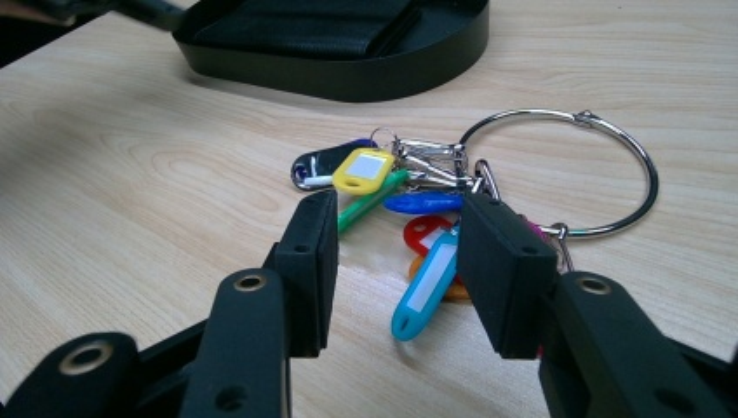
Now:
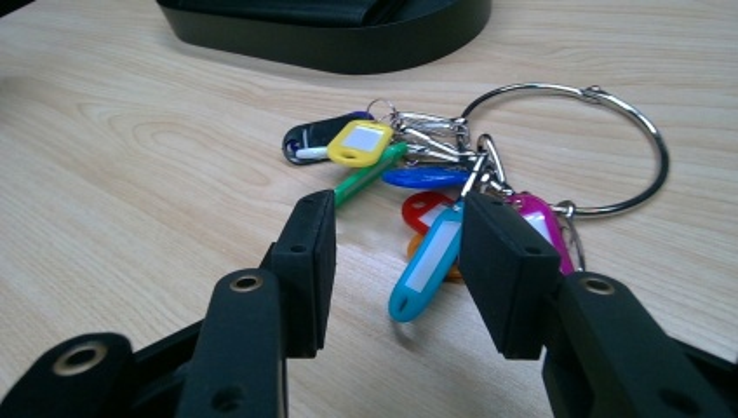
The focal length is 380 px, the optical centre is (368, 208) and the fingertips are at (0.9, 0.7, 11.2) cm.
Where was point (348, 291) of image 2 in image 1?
[353, 312]
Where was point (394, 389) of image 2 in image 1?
[396, 405]
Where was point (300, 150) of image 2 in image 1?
[307, 178]
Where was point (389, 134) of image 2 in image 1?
[390, 161]
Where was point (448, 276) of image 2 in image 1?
[447, 295]
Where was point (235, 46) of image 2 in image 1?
[246, 77]
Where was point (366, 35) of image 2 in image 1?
[369, 66]
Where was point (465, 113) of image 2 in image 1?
[463, 139]
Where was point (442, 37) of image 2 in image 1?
[442, 66]
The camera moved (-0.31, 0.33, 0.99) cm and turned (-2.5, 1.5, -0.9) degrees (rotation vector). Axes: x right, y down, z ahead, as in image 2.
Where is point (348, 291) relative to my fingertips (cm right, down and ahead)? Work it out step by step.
Same point in image 1: (353, 312)
Lens distortion: small
With the camera's turn undone = (353, 312) rotated by (2.5, -1.5, 0.9) degrees = (342, 294)
Disparity in x = 342 - 348 = -6 px, too small to triangulate
Depth by eye ≈ 14.6 cm
Right of the camera = (x - centre x) · depth / focal length = (348 - 368) · 14.6 / 380 = -0.8 cm
Down from the camera = (y - centre y) · depth / focal length = (291 - 208) · 14.6 / 380 = 3.2 cm
Offset = (right, down, depth) - fingertips = (-0.8, 3.2, 14.6) - (0.9, 0.7, 11.2) = (-1.7, 2.5, 3.4) cm
Between the fingers? no
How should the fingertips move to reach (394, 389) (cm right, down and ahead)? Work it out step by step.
Same point in image 1: (396, 405)
Lens distortion: small
With the camera's turn undone = (396, 405) rotated by (2.5, -1.5, 0.9) degrees = (383, 384)
Disparity in x = 383 - 394 = -11 px
Pixels from centre = 383 - 368 = 15 px
Depth = (focal length · move right - pixels from centre · move ahead) / disparity = (380 · (-0.31) - 15 · 0.99) / (-11) = (-117.8 - 14.85) / (-11) = -132.65 / (-11) = 12.1 cm
Right of the camera = (x - centre x) · depth / focal length = (394 - 368) · 12.1 / 380 = 0.8 cm
Down from the camera = (y - centre y) · depth / focal length = (389 - 208) · 12.1 / 380 = 5.8 cm
Offset = (right, down, depth) - fingertips = (0.8, 5.8, 12.1) - (0.9, 0.7, 11.2) = (-0.1, 5.1, 0.9) cm
Between the fingers? no
